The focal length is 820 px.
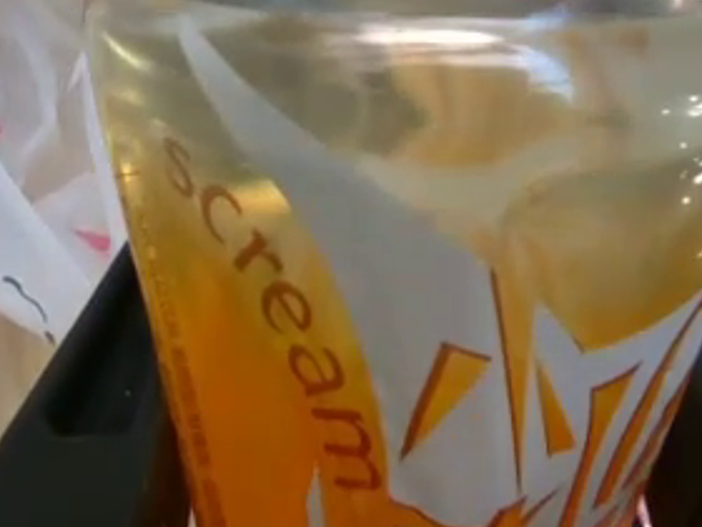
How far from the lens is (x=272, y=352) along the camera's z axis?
0.235 feet

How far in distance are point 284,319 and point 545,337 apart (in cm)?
2.2

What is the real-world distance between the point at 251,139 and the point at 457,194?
1.7 centimetres

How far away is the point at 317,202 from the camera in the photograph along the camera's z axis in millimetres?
64

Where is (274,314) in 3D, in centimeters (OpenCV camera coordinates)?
(-0.6, 0.4, 7.0)

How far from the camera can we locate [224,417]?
3.04 inches

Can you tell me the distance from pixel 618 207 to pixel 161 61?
0.127 ft

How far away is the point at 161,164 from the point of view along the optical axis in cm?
6.8

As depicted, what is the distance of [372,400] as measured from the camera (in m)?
0.071

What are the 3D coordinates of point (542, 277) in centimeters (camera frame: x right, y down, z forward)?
(1.5, 0.1, 6.6)

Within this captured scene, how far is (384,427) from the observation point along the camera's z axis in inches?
2.85

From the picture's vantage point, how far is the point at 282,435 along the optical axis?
75 millimetres

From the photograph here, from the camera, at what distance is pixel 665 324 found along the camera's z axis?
0.073 m

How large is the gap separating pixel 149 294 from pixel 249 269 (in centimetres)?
1.5

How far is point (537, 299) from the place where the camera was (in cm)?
6.7

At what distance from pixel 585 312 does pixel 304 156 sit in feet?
0.087

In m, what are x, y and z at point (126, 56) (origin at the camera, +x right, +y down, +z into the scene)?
(-0.019, -0.017, 0.068)
